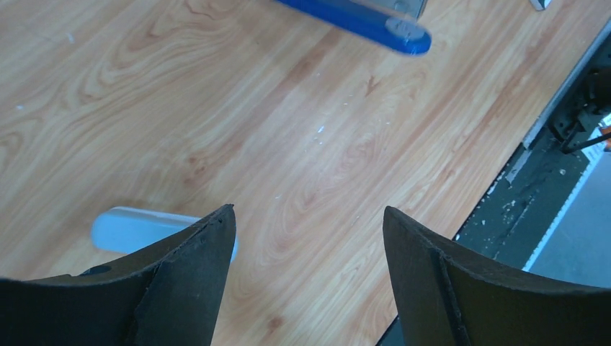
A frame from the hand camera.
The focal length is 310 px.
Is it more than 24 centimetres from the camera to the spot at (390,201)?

Yep.

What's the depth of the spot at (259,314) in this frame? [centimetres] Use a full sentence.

From where the picture was taken, the spot at (259,314) is about 30.2 centimetres away.

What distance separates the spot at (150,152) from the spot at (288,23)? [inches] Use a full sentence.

Taking depth into account, the spot at (150,152) and the spot at (288,23) are 6.8 inches apart.

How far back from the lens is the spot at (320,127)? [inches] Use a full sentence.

Along the camera's viewing axis, the spot at (320,127) is 12.3 inches out.

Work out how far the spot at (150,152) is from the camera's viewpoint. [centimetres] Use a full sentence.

The spot at (150,152) is at a depth of 26.3 centimetres.

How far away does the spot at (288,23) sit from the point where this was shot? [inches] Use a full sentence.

The camera is separated from the spot at (288,23) by 11.7 inches.

